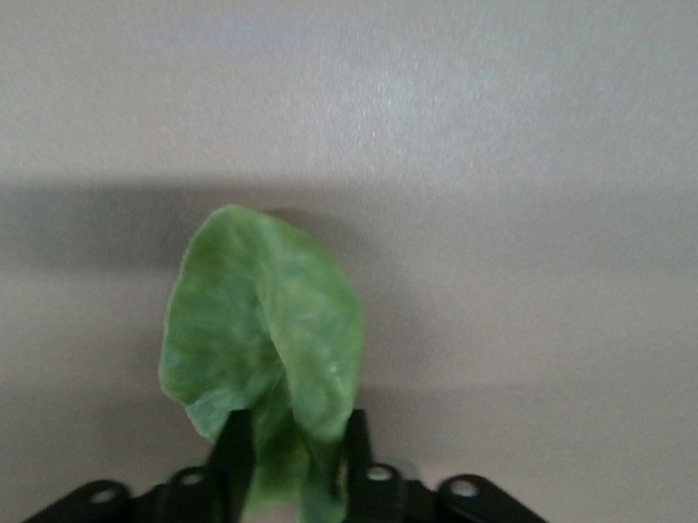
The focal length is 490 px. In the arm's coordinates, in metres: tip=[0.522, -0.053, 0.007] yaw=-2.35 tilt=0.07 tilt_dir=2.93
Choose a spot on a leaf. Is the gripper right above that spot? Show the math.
Leaf: pixel (264, 331)
Spot straight below the gripper: (297, 434)
Error right in the image ≈ -0.009 m
Error up in the image ≈ 0.039 m
Image right, in the arm's axes = (cos(yaw), sin(yaw)) = (cos(-2.35), sin(-2.35)) = (-0.703, -0.711)
Image up, in the arm's axes = (-sin(yaw), cos(yaw)) = (0.711, -0.703)
Move = error right × image right + error up × image up = -0.009 × (-0.703, -0.711) + 0.039 × (0.711, -0.703) = (0.034, -0.021) m
Target = tip + move = (0.522, -0.053) + (0.034, -0.021) = (0.556, -0.074) m
Distance to move = √(0.034² + (-0.021)²) = 0.040 m
Lined up (within 0.02 m)? 0.040 ≥ 0.02, so no
